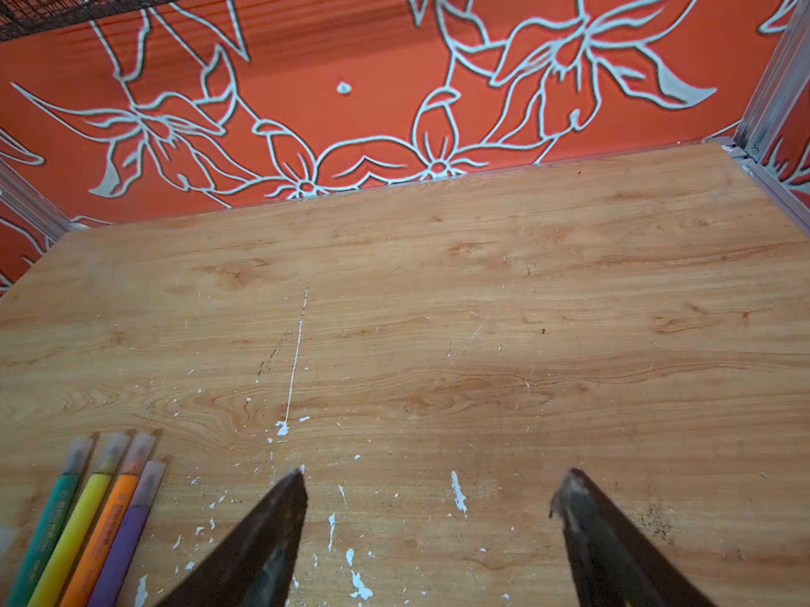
Which half of the photo should I crop off to remove the orange pen at (108,523), left or right?
a. right
b. left
b
A card covers exactly one half of the image, right or left. Which half must it be if the yellow pen at (51,587) is hidden?
a. right
b. left
b
If the camera pans left, will the yellow pen at (51,587) drift toward the middle of the frame?
a. yes
b. no
a
Would turning the camera to the right make the teal-green pen at (57,507) drift toward the edge of the frame?
a. no
b. yes
b
